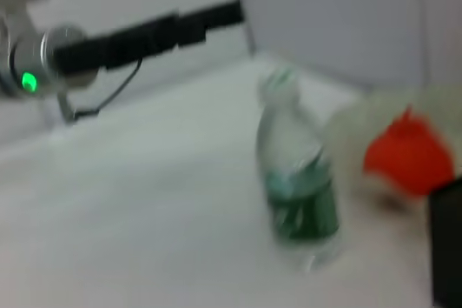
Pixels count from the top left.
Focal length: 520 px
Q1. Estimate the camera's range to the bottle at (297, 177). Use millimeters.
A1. About 426 mm

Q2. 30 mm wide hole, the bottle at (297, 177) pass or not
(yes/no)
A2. No

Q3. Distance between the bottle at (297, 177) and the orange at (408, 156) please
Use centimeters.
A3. About 13.2 cm

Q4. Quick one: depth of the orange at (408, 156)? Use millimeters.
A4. About 490 mm

